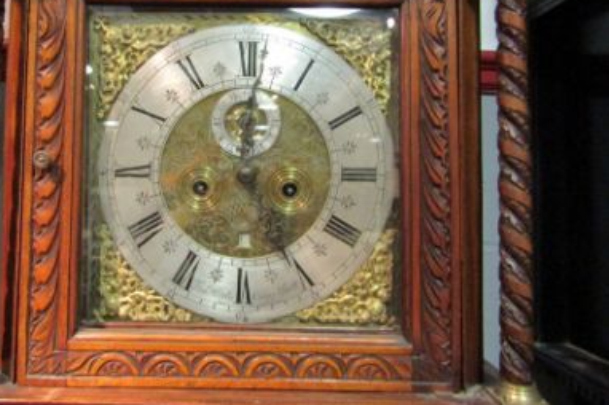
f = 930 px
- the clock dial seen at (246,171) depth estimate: 90 cm.
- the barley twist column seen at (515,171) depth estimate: 86 cm.
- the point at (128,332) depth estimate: 89 cm.
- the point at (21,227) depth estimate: 89 cm.
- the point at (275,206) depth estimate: 91 cm.
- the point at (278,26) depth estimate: 91 cm.
